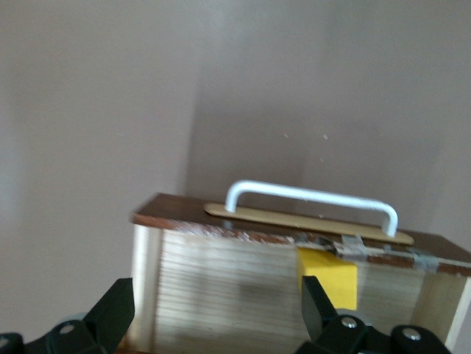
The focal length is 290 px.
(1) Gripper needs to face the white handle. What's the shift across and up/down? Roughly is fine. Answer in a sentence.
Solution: For a straight-on approach to the white handle, shift the end effector 2 centimeters to the right and 4 centimeters up.
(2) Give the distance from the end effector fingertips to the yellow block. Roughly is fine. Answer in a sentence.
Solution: Measured from the fingertips, the yellow block is 14 centimeters away.
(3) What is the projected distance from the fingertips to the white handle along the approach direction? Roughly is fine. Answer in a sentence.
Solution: Projected onto the approach axis, the distance from the fingertips to the white handle comes to 11 centimeters.
